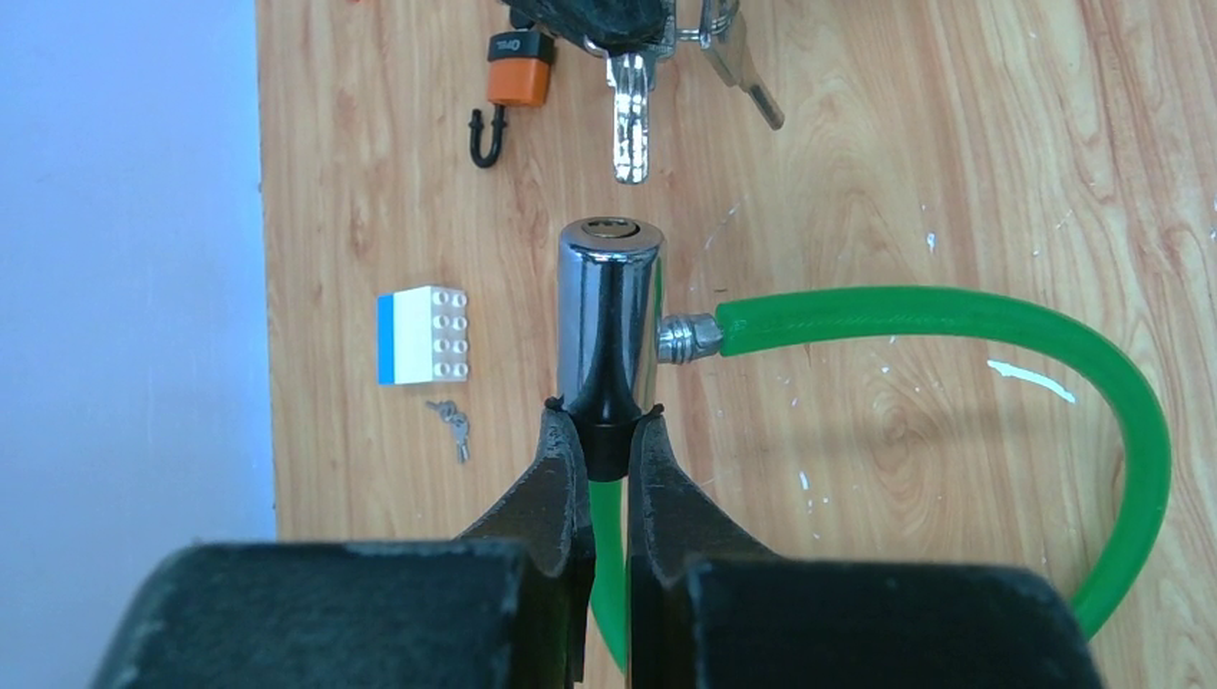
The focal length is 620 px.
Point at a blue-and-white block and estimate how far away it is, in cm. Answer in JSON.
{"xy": [419, 315], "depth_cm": 41.8}
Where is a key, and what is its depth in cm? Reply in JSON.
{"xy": [724, 27], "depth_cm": 13.2}
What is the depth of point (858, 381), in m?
0.290
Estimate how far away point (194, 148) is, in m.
0.575
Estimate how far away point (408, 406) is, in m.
0.469
